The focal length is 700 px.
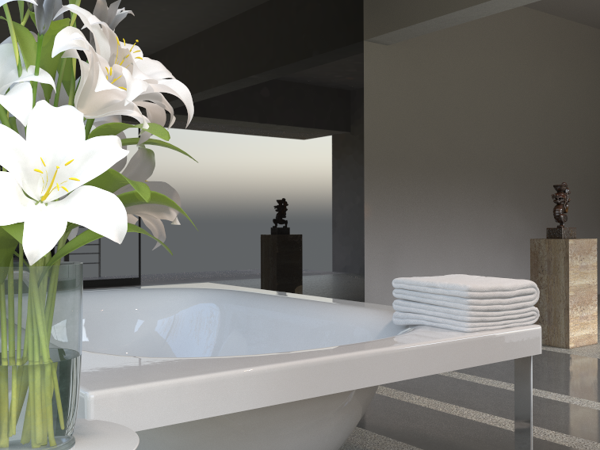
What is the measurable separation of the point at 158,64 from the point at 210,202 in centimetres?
388

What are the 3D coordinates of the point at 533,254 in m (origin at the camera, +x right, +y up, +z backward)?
(1.55, -0.20, -4.65)

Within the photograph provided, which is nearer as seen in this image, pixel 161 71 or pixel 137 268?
pixel 161 71

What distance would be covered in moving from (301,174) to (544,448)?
3.26 meters

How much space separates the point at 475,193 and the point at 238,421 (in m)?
5.29

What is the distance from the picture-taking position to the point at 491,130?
6761mm

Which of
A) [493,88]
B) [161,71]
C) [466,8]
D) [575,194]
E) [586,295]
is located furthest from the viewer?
[575,194]

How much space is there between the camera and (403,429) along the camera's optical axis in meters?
2.72

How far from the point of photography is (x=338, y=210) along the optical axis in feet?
18.4

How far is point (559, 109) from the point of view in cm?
744

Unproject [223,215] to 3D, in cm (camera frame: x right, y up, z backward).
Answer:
(-54, 7, -499)

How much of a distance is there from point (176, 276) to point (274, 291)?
6.11ft

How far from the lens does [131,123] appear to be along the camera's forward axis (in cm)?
458

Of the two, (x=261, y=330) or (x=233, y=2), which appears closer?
(x=261, y=330)

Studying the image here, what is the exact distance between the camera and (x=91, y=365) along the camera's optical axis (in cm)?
147

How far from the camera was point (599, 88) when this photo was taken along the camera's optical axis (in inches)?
311

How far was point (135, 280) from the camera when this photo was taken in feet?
15.1

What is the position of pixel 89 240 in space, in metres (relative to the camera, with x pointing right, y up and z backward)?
(-0.29, -0.02, -0.99)

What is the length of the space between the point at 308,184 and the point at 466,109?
2006 millimetres

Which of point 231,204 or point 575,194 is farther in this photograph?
point 575,194

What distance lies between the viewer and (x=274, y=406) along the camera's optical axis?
172 cm

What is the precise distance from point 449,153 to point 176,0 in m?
2.88

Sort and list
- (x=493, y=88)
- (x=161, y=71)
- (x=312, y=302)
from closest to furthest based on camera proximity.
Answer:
(x=161, y=71), (x=312, y=302), (x=493, y=88)
